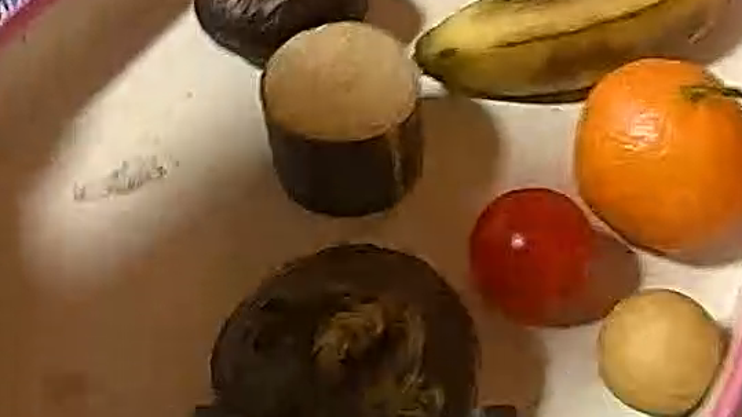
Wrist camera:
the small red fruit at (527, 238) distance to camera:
15.6 cm
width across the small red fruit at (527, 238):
2.5 cm
